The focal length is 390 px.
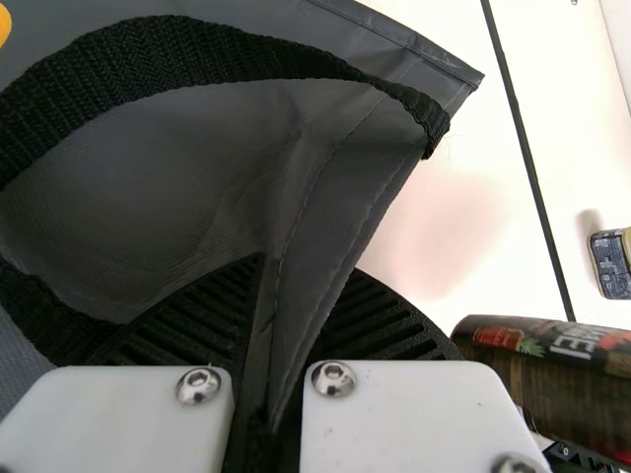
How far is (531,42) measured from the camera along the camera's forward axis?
536 mm

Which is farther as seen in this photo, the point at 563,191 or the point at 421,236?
the point at 563,191

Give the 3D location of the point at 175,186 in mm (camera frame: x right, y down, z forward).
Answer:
(-75, -23, 204)

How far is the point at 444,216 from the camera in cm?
40.9

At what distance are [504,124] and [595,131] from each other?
0.701 ft

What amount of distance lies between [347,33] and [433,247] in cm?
22.6

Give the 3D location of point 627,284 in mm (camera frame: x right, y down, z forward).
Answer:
(403, 69, 492)

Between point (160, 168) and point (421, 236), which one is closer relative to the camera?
point (160, 168)

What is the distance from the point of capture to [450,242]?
408 millimetres

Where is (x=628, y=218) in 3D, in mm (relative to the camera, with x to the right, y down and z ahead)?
(478, -19, 580)

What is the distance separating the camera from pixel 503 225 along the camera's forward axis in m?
0.450

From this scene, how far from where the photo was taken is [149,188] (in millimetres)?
199

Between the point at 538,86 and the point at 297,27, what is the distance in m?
0.428

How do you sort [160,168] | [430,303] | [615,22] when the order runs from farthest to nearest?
[615,22] → [430,303] → [160,168]

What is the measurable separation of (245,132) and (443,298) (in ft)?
0.896

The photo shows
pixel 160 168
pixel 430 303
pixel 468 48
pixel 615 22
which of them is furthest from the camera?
pixel 615 22

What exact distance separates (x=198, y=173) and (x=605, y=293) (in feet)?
1.855

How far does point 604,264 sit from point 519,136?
20.9cm

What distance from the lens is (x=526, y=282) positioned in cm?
45.6

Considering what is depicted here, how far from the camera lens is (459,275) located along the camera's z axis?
40.8 cm

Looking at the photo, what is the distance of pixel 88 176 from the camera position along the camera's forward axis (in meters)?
0.186

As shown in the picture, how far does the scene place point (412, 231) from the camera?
388 millimetres

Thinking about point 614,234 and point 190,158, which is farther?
point 614,234
